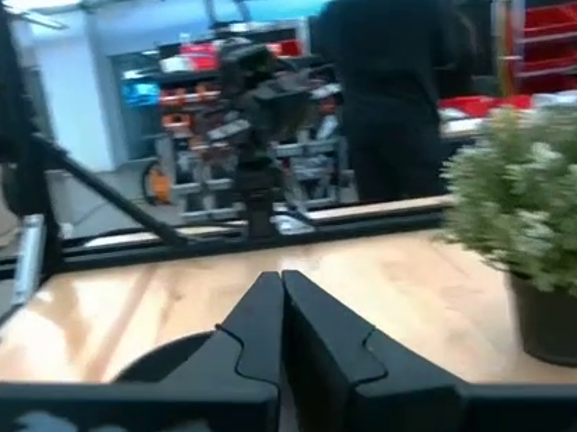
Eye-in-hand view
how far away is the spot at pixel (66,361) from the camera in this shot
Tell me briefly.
Maybe 46.3 cm.
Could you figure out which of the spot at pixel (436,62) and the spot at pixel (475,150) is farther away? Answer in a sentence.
The spot at pixel (436,62) is further away.
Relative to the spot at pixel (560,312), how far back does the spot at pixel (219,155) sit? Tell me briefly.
Estimated 13.4 cm.
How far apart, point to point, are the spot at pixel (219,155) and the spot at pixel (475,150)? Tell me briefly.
About 25.9 cm, straight-line.
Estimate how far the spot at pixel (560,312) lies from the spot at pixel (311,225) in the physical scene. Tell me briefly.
Straight line: 42.4 cm.
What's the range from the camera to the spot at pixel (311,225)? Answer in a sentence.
The camera is 76.0 cm from the spot at pixel (311,225).
